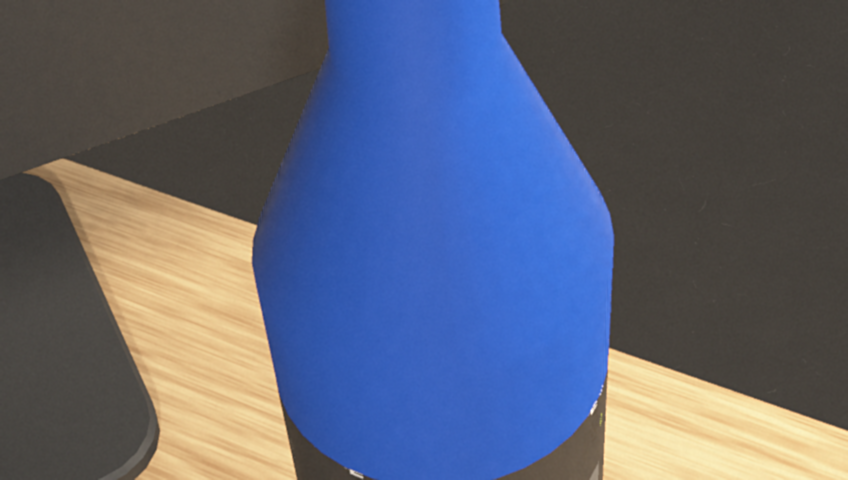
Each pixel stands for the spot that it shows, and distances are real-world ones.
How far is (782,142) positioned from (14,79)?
4.650 feet

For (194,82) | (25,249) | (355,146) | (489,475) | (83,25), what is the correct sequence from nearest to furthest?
(355,146) < (489,475) < (83,25) < (194,82) < (25,249)

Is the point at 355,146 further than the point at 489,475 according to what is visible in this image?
No

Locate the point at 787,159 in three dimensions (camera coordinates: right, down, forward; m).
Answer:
(0.432, -0.096, 1.746)

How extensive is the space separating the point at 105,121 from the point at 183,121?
1386 millimetres

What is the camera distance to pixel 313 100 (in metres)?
0.278

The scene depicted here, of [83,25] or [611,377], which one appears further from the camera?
[611,377]

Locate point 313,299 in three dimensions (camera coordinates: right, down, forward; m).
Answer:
(-0.021, 0.012, 0.285)

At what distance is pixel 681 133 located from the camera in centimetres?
178.9

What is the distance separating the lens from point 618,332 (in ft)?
5.172

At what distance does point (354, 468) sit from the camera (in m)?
0.312

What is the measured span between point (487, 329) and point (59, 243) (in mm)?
323

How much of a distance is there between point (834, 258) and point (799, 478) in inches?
47.18

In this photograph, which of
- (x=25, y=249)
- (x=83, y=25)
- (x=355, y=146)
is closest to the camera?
(x=355, y=146)

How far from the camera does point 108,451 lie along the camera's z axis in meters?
0.494

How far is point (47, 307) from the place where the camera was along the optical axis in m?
0.541

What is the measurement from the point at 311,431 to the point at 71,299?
0.254m

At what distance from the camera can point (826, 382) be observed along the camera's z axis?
59.57 inches

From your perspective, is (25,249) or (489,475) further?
(25,249)

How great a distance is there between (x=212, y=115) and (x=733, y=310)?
704 millimetres

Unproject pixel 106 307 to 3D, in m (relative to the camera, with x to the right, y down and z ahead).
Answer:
(-0.117, 0.025, 0.540)

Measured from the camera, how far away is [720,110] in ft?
5.949

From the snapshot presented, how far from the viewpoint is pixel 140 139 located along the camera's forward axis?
1842 millimetres
